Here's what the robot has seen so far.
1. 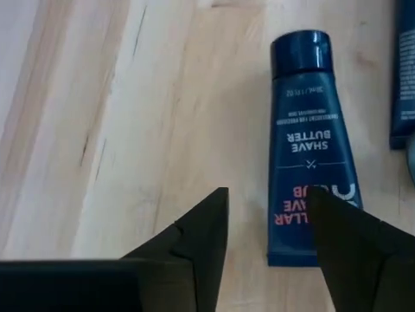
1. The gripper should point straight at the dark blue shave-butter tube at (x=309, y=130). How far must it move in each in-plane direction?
Approximately 0.02 meters right and 0.02 meters up.
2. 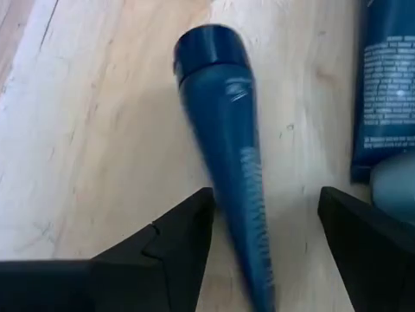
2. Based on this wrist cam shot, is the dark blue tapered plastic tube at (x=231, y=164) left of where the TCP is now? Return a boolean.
true
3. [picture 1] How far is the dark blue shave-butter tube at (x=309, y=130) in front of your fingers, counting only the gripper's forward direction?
0.02 meters more.
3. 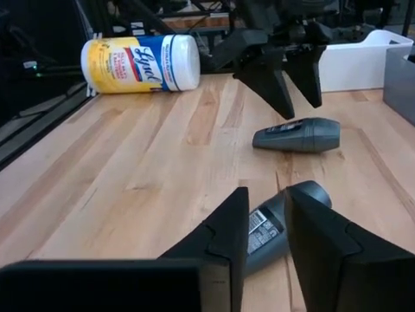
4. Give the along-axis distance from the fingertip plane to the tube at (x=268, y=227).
0.09 meters more.
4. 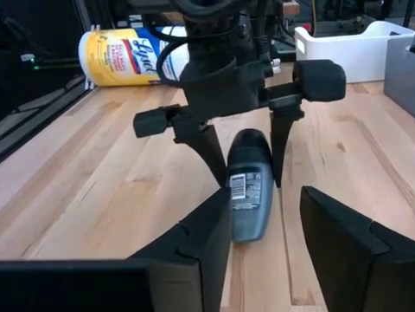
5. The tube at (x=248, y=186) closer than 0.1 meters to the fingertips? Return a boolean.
false
